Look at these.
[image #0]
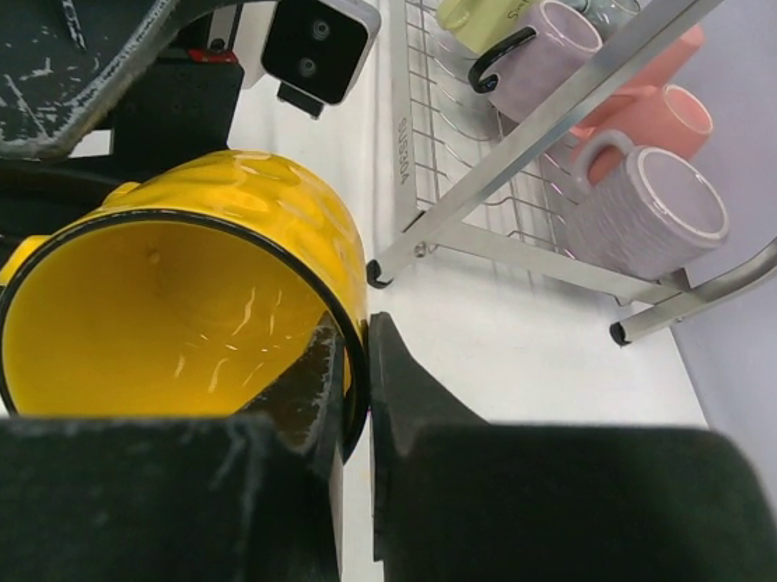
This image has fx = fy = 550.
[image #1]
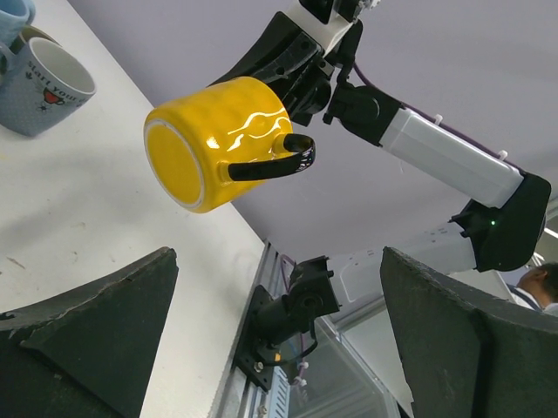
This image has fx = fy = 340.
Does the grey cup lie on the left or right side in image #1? left
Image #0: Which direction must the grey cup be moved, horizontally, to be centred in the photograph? left
